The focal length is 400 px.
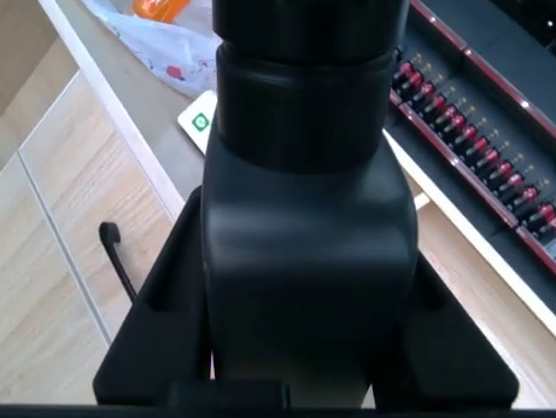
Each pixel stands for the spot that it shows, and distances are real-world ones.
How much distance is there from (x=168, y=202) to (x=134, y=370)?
286mm

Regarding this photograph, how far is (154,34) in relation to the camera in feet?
1.623

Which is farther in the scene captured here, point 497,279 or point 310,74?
point 497,279

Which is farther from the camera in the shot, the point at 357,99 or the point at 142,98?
the point at 142,98

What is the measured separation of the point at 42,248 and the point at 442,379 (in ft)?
1.470

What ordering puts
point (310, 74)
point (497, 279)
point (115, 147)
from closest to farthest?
point (310, 74) < point (115, 147) < point (497, 279)

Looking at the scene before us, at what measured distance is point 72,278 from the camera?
1.285 ft

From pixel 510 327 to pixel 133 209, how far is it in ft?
1.980

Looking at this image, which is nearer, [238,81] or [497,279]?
[238,81]

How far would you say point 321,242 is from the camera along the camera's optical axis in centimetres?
6.6

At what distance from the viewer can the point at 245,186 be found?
0.070 meters

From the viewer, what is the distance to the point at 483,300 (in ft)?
2.167

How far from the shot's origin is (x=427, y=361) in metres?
0.071

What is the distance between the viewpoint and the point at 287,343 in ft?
0.248

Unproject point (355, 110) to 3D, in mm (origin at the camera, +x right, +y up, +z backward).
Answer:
(13, 17, -67)

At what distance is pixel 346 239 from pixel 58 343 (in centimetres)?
42.8

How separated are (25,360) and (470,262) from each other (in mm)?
650

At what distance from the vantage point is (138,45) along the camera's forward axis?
48.8 cm

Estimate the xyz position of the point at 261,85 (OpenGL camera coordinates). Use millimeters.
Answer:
(-3, 20, -65)

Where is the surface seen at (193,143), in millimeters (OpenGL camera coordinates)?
(-96, 75, -446)

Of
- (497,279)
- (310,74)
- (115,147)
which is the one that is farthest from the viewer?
(497,279)

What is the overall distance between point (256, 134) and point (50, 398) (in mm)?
459

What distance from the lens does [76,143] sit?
39.8 cm
